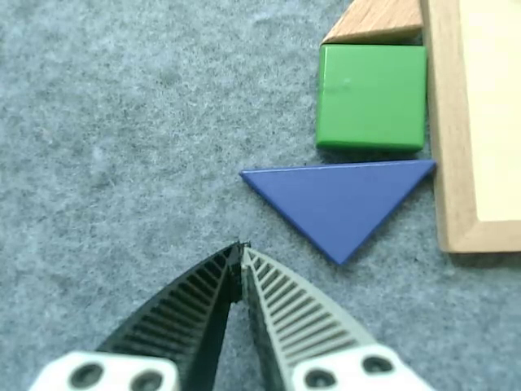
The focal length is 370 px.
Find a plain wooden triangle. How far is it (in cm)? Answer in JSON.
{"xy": [378, 23], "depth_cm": 11.9}
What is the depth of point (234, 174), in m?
0.13
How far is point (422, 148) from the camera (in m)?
0.12
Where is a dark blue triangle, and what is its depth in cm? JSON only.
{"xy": [342, 208], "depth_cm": 11.6}
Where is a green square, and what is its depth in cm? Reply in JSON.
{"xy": [372, 97], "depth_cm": 11.7}
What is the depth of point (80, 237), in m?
0.13
